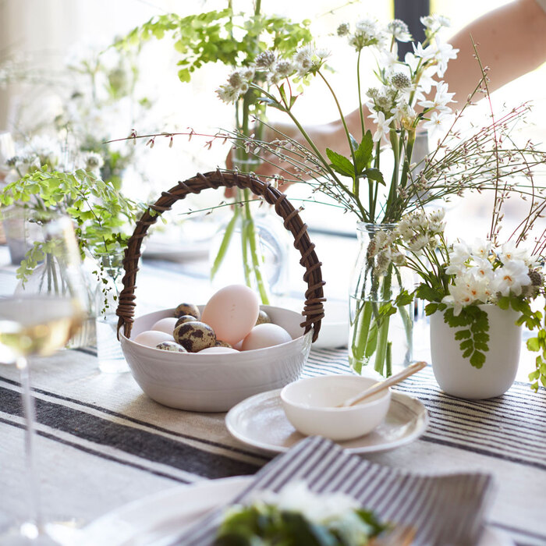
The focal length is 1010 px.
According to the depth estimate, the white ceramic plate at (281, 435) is 86.3cm from the camera.
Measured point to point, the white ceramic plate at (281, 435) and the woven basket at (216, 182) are 27.0cm apart.
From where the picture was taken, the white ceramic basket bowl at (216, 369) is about 91.5cm away.
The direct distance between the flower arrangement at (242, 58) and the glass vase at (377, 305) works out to 39.7cm.
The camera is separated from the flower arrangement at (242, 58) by 121.9cm.
